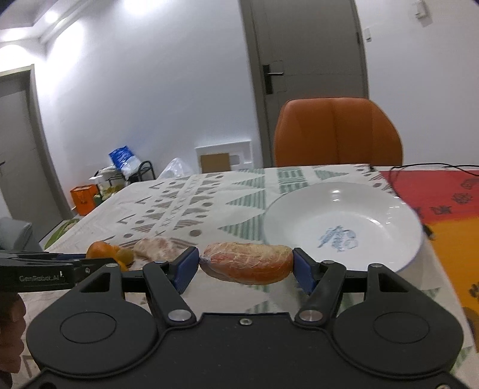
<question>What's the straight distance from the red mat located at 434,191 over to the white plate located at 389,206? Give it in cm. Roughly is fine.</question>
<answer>The estimated distance from the white plate located at 389,206 to the red mat located at 434,191 is 20 cm.</answer>
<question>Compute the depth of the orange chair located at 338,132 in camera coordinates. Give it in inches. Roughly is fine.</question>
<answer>The camera is separated from the orange chair located at 338,132 by 29 in.</answer>
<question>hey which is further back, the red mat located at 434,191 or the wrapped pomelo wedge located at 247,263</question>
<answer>Measured from the camera, the farther of the red mat located at 434,191 and the wrapped pomelo wedge located at 247,263 is the red mat.</answer>
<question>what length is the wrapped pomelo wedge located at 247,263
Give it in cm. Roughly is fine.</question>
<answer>The real-world length of the wrapped pomelo wedge located at 247,263 comes to approximately 5 cm.</answer>
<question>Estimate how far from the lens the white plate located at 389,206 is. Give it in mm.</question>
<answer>In this image, the depth of the white plate located at 389,206 is roughly 273 mm.</answer>
